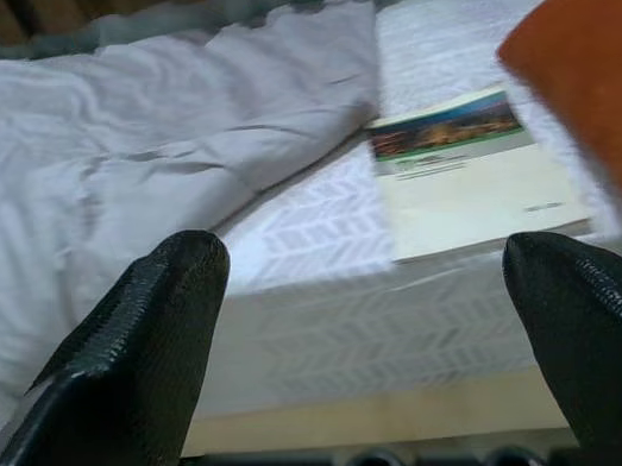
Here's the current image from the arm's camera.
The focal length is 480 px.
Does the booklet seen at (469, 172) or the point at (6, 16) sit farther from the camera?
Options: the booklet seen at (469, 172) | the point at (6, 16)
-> the point at (6, 16)
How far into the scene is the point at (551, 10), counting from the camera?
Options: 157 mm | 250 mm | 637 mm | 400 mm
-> 637 mm
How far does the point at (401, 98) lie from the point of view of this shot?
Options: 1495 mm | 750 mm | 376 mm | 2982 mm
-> 750 mm
